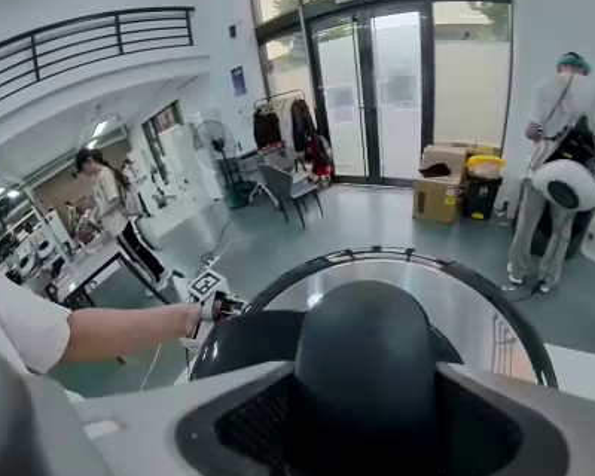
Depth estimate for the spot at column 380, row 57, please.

239.8 centimeters.

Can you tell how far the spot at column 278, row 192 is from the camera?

The spot at column 278, row 192 sits about 264.3 centimeters away.

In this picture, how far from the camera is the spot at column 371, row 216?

It's about 265.5 centimeters away.

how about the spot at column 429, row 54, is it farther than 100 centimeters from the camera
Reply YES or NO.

YES.

